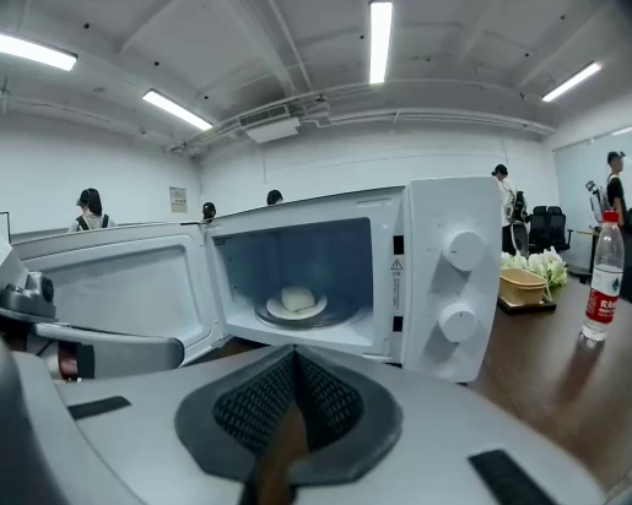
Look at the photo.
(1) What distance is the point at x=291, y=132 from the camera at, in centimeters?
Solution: 332.4 centimeters
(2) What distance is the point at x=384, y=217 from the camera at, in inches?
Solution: 8.6 inches
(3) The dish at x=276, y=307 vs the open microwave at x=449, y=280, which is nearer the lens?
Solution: the open microwave
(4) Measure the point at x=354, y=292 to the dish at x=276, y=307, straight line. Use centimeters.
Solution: 21.5 centimeters
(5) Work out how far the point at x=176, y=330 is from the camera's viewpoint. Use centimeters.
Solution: 25.9 centimeters
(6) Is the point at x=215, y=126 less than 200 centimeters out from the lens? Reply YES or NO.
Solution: NO
